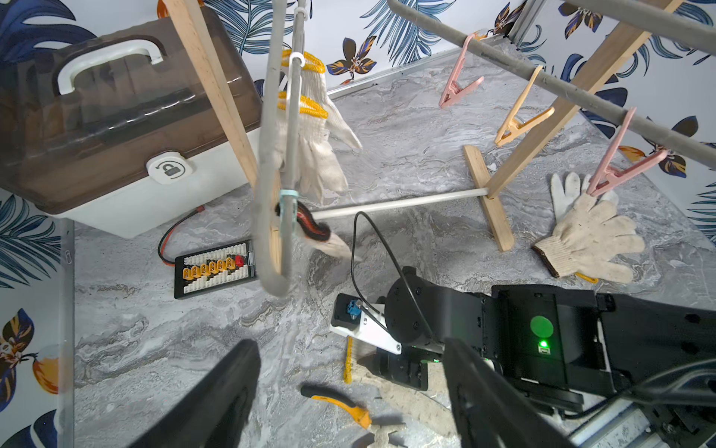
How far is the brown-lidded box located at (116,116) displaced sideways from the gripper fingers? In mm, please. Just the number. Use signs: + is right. -290
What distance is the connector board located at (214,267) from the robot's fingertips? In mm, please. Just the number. 408
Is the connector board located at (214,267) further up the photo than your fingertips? yes
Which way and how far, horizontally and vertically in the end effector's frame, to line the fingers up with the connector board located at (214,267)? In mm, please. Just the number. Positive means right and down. [-235, 184]
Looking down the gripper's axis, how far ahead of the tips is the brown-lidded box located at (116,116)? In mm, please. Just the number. 260
